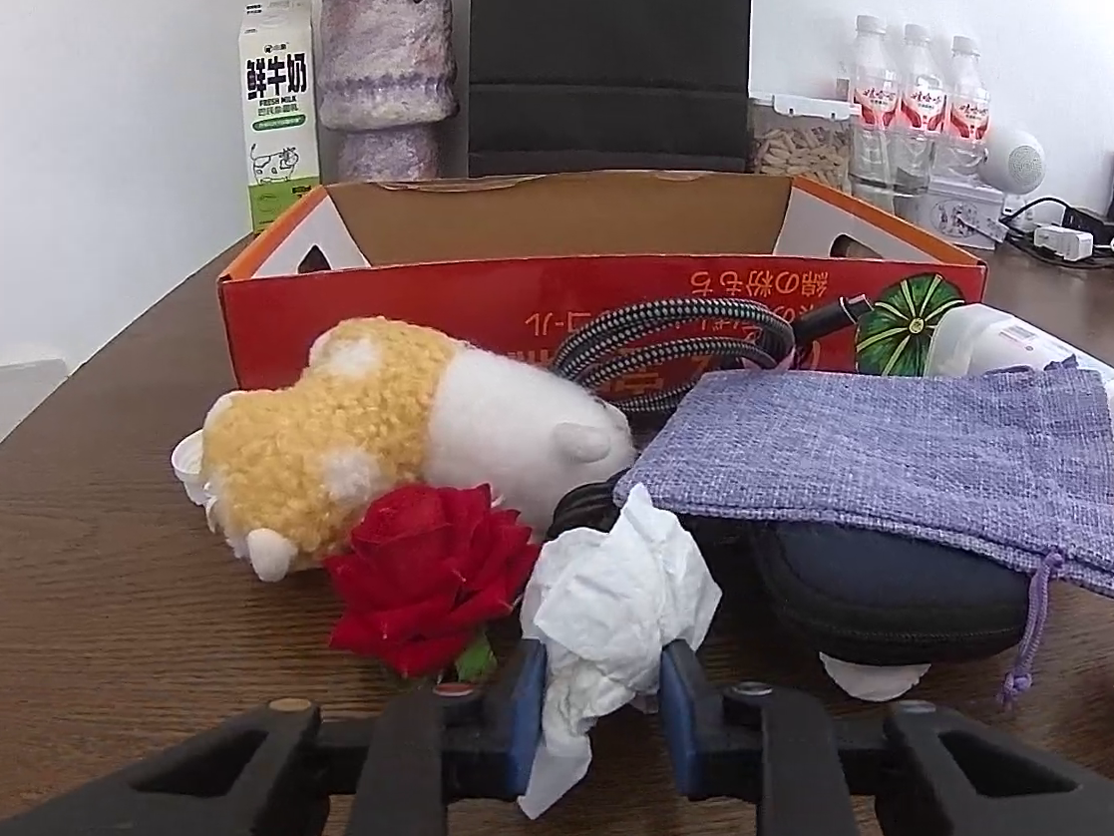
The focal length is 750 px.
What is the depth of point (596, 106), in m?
0.623
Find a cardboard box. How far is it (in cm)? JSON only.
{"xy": [502, 266], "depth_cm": 27.0}
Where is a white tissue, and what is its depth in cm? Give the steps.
Position in the image: (607, 600)
Edges: (523, 597), (636, 696)
Span in the image = sqrt((636 - 523)**2 + (696 - 597)**2) = 150 px
Real span ~ 3.1 cm
Depth = focal length * real span / span in the image = 750 * 3.1 / 150 = 15.5 cm
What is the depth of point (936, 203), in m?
0.663
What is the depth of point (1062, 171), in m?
0.776
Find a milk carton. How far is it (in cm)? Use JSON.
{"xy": [274, 37], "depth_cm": 56.9}
